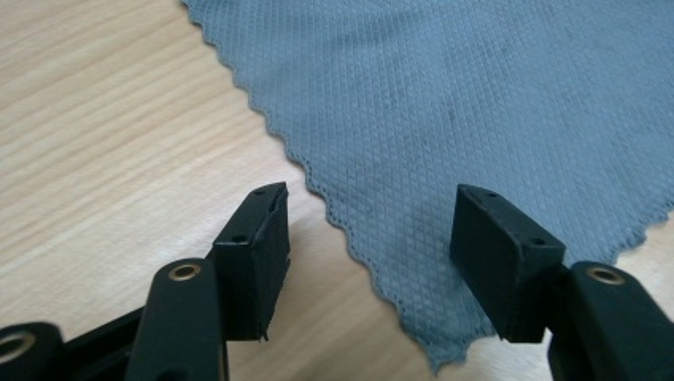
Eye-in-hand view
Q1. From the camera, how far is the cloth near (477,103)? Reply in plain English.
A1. The distance between the lens and the cloth near (477,103) is 13.2 centimeters.

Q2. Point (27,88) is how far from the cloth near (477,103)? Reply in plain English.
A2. In the real scene, the cloth near (477,103) and point (27,88) are separated by 17.6 centimeters, point to point.

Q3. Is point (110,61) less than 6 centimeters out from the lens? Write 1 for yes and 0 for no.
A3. 0

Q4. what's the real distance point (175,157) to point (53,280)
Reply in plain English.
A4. Taking depth into account, point (175,157) and point (53,280) are 5.2 centimeters apart.

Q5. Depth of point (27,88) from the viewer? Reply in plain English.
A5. Looking through the camera, point (27,88) is about 13.5 centimeters away.

